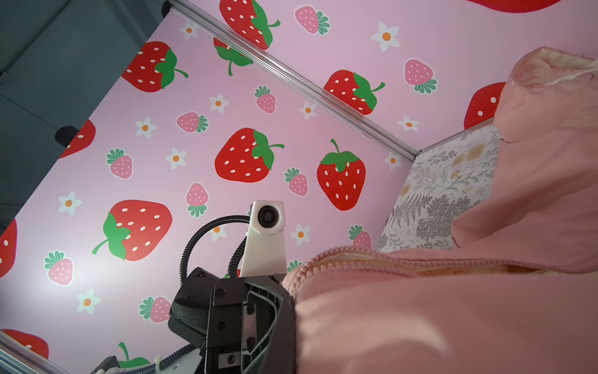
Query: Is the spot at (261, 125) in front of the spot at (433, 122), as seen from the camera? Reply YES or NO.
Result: NO.
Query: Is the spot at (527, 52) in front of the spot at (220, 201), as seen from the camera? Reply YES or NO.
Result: YES.
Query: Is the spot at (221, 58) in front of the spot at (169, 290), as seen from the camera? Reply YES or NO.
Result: NO.
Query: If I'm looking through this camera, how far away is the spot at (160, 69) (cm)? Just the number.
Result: 72.5
